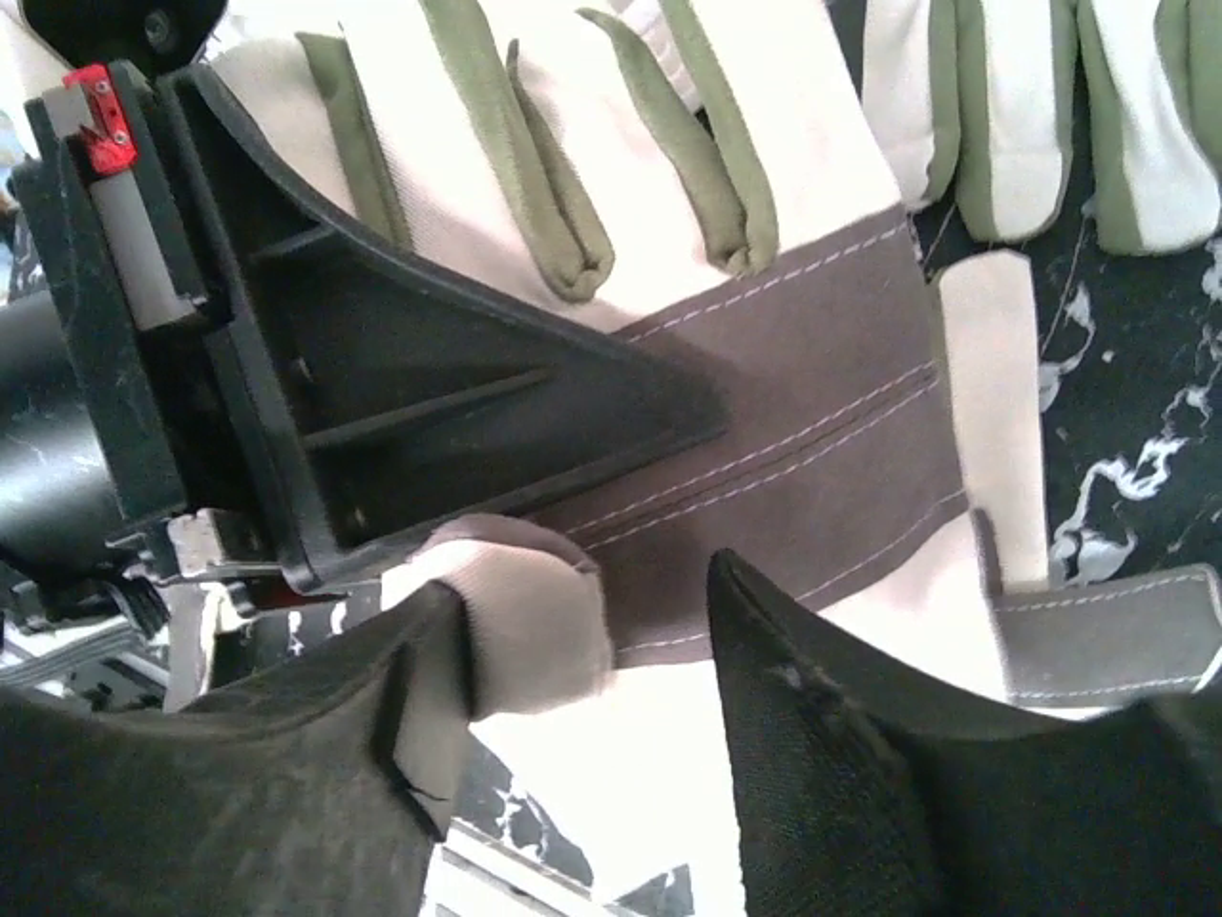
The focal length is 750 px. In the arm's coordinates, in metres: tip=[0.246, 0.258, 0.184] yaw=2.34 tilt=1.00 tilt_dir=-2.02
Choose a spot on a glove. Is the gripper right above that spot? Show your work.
Glove: pixel (965, 77)
Going straight down, the gripper lands at: (599, 565)
Offset right in the image: about 0.062 m
Offset up in the image: about 0.162 m
Image right, in the arm's axes = (cos(yaw), sin(yaw)) = (cos(2.34), sin(2.34)) = (-0.696, 0.718)
Image up, in the arm's axes = (-sin(yaw), cos(yaw)) = (-0.718, -0.696)
Move = offset right * image right + offset up * image up = 0.062 * (-0.696, 0.718) + 0.162 * (-0.718, -0.696) = (-0.159, -0.068) m
Target = tip + move = (0.246, 0.258) + (-0.159, -0.068) = (0.087, 0.190) m
Distance to move = sqrt((-0.159)^2 + (-0.068)^2) = 0.173 m
Lined up (within 0.02 m)? 0.173 >= 0.02, so no
